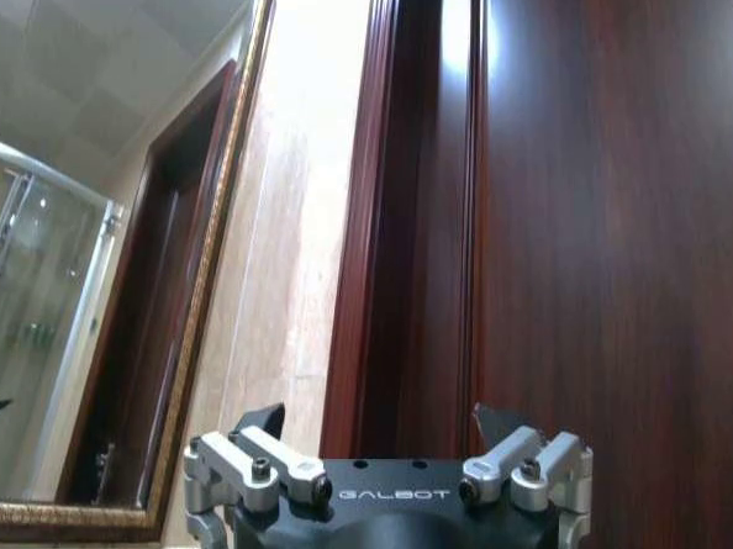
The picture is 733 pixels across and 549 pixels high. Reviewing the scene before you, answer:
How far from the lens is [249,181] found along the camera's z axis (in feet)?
2.70

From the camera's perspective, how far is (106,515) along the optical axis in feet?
1.91

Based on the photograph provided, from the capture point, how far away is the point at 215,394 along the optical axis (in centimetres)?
70.8

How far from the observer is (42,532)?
539mm

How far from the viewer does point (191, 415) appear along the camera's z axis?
0.69 meters

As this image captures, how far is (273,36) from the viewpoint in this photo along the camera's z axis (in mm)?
893
